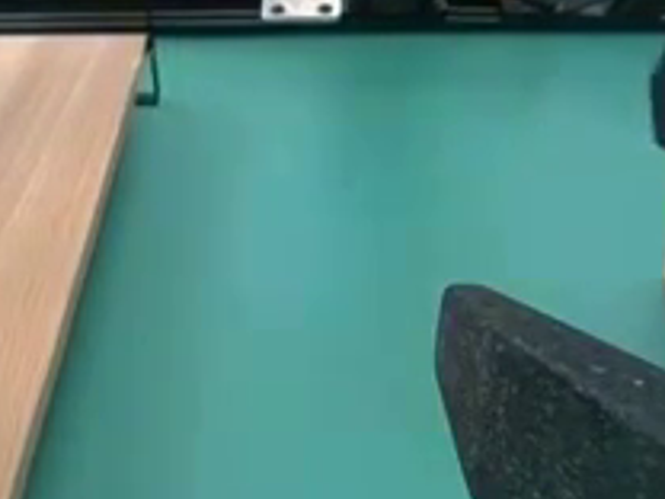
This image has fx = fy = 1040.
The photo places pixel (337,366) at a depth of forty-five centimetres.
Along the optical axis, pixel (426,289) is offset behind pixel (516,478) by thirty-nine centimetres.
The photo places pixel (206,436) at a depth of forty-two centimetres.
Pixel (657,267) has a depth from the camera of fifty-one centimetres.
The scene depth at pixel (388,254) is fifty-one centimetres.
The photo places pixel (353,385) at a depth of forty-five centimetres.
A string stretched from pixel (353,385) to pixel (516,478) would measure thirty-five centimetres.
